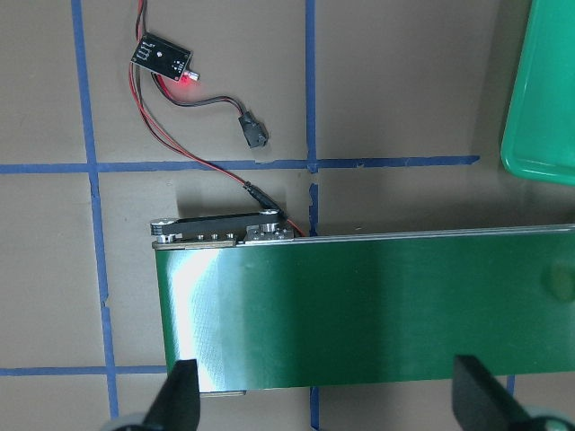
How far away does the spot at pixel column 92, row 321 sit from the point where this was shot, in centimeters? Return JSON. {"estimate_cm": 48.2}
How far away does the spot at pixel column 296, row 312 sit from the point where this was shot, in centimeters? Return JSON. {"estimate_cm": 40.8}
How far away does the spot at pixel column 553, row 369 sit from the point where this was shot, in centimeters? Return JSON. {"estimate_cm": 42.4}
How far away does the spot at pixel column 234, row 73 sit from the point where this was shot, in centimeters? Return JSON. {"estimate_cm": 44.0}
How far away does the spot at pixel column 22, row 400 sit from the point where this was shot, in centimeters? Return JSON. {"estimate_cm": 49.7}
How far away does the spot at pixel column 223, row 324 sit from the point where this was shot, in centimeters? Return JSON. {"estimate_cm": 40.8}
